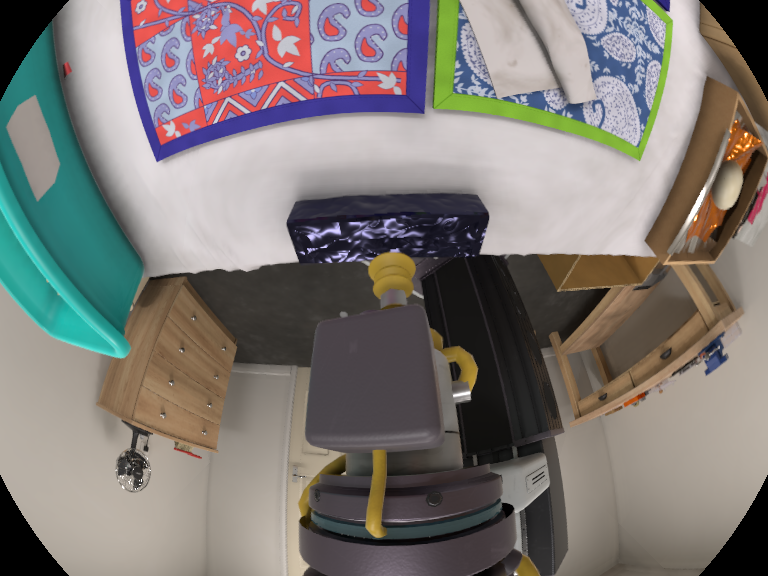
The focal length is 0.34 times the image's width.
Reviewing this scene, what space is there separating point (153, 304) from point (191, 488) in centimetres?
156.0

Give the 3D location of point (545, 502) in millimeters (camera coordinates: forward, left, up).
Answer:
(340, -351, -467)

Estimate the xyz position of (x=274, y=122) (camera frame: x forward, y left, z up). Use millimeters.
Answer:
(128, 69, 104)

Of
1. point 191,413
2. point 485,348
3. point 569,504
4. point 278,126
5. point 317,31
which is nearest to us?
point 317,31

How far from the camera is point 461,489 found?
46 mm

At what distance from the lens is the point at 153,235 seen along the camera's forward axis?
7.32 inches

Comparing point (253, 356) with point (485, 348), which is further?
point (253, 356)

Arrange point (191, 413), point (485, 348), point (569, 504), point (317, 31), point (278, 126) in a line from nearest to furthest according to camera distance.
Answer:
point (317, 31) → point (278, 126) → point (485, 348) → point (191, 413) → point (569, 504)

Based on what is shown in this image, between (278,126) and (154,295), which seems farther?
(154,295)

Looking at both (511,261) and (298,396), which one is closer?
(511,261)

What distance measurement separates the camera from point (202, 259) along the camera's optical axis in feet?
0.706

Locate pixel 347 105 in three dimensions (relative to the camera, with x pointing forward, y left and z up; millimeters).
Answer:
(125, 22, 108)

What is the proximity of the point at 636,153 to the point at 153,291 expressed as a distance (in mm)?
2063

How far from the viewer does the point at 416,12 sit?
0.080 metres

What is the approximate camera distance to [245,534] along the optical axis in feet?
3.900

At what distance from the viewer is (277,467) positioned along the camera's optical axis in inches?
64.56

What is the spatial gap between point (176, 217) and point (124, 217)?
0.267ft

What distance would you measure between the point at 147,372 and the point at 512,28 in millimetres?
1611

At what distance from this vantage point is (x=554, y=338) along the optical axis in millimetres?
1940

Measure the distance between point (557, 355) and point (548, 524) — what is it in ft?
6.478

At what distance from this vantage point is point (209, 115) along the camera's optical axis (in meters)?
0.115

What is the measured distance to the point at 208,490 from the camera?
55.04 inches

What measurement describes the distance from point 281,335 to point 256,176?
1847 mm
